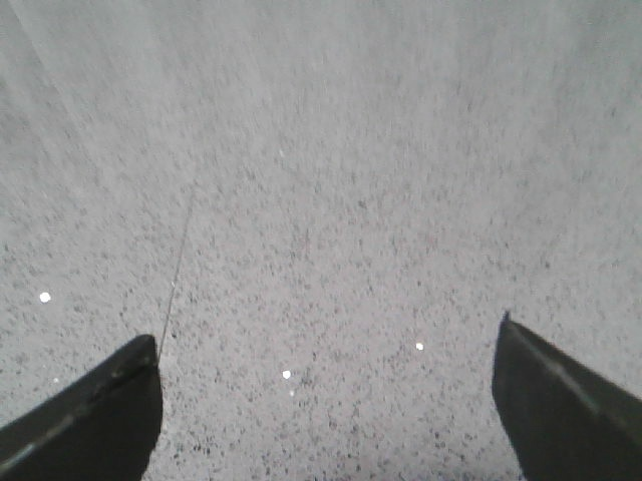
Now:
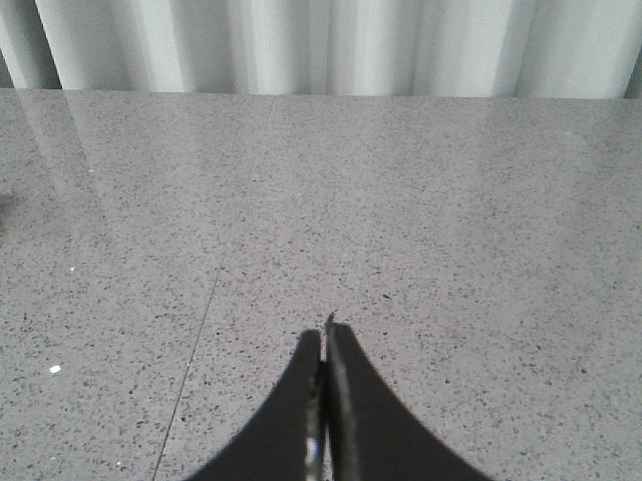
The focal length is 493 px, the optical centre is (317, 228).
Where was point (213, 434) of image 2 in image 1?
[203, 348]
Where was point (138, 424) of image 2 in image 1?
hidden
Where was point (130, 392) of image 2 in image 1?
[121, 314]
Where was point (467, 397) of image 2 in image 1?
[438, 297]
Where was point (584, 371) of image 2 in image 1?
[547, 265]
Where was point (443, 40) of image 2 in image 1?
out of view
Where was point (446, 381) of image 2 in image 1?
[418, 283]
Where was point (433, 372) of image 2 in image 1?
[406, 276]
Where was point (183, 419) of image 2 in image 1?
[173, 336]
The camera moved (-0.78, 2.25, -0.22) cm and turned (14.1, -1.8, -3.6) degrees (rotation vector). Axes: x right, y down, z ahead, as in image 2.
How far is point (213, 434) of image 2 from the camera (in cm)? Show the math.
Match in image 1: (203, 348)
Lens distortion: small
Corrected for the turn = (203, 348) rotated by (-14.1, 1.8, 3.6) degrees = (197, 478)
Shift in y = 478 - 434 = 44 px
Pixels from centre = 478 - 228 = 250 px
Depth = (focal length × move down - pixels from centre × move ahead) / shift = (493 × 2.25 - 250 × (-0.22)) / 44 = (1109.25 - (-55)) / 44 = 1164.25 / 44 = 26.5 cm
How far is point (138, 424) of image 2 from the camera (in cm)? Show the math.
Match in image 1: hidden, so can't triangulate
Depth by eye ≈ 26.9 cm
